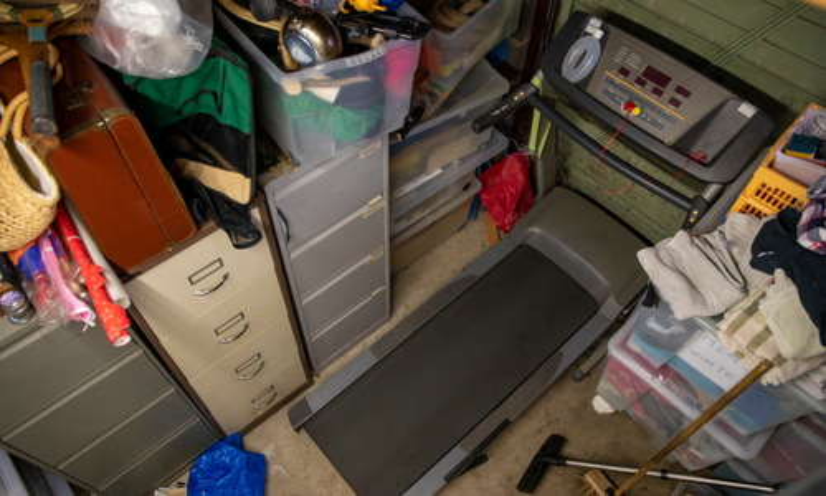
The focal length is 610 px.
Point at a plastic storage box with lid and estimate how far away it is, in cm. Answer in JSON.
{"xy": [702, 381], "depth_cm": 150.2}
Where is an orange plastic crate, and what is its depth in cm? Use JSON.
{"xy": [772, 184], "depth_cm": 120.8}
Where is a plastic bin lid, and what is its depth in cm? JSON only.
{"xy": [651, 379], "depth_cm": 166.2}
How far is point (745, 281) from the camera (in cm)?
121.9
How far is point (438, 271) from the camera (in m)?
2.322
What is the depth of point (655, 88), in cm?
149.8
